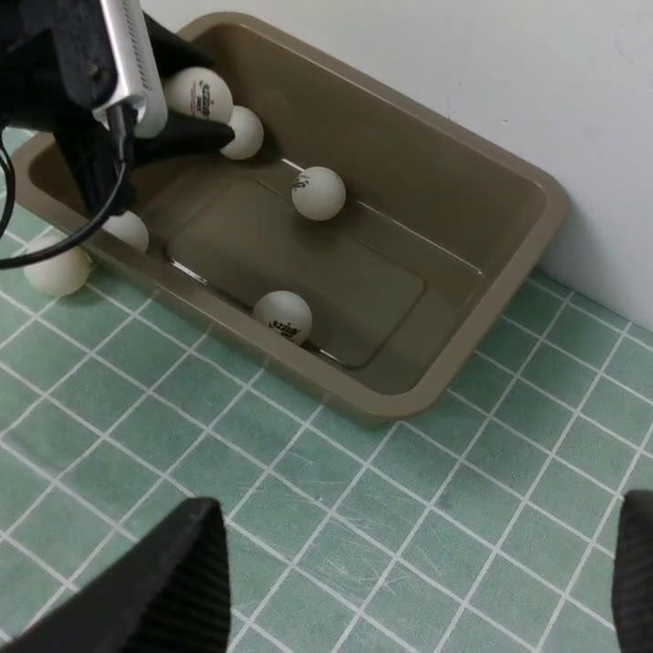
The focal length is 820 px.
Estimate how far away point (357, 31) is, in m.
0.573
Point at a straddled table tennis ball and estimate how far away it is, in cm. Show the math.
Position in the image: (280, 309)
Edge pixels: (261, 298), (311, 328)
Size in the image = √((311 − 261)² + (328 − 298)²) = 58 px
Actual size ≈ 3.7 cm
Distance from the camera = focal length × actual size ÷ size in the image = 820 × 3.7 ÷ 58 = 52.3 cm
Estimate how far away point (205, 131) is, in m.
0.403
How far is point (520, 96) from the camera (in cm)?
53.8
